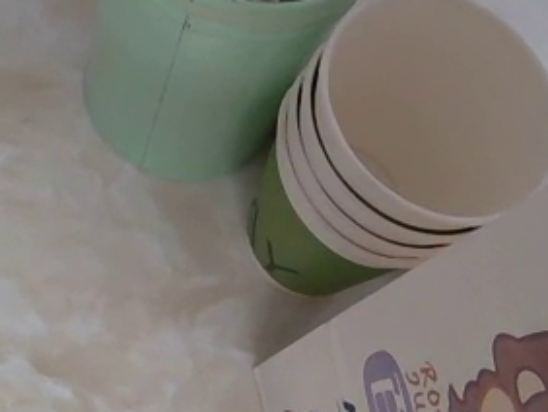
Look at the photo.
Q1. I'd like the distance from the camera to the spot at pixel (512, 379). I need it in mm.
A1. 172 millimeters

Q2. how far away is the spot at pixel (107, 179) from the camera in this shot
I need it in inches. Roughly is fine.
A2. 15 inches

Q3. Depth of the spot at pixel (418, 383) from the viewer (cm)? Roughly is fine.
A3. 21 centimeters

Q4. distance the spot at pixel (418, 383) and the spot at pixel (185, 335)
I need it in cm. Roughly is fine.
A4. 17 centimeters

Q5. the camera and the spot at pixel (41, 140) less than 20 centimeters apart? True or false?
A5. False

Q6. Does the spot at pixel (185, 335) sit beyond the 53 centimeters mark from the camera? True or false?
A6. False

